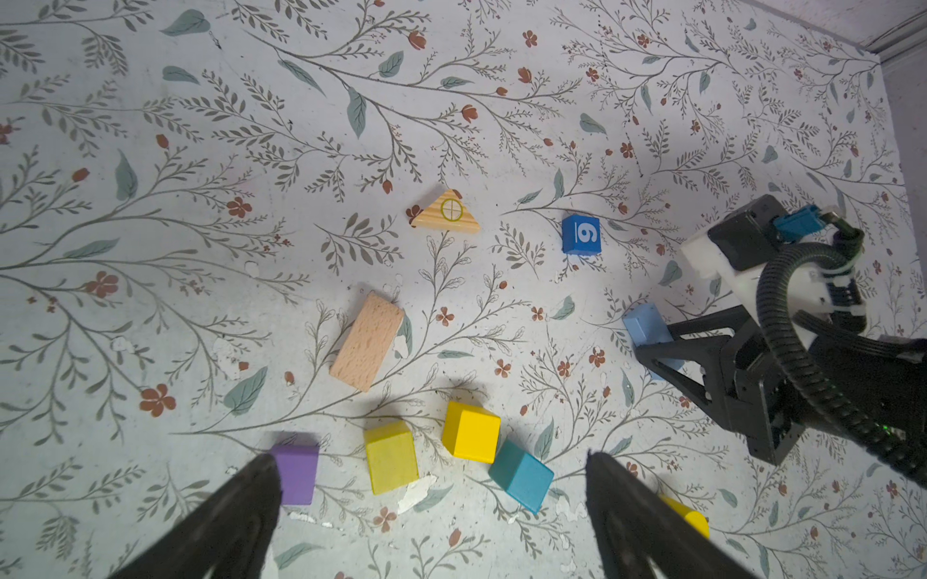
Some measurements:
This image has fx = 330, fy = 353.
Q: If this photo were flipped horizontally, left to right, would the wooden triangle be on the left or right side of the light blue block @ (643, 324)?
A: Right
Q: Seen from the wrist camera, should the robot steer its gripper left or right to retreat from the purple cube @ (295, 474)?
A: Right
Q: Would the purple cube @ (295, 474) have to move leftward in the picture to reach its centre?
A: No
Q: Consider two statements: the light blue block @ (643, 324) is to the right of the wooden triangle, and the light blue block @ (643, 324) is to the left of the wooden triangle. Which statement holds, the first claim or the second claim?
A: The first claim
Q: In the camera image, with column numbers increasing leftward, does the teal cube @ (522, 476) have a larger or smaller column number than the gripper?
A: Smaller
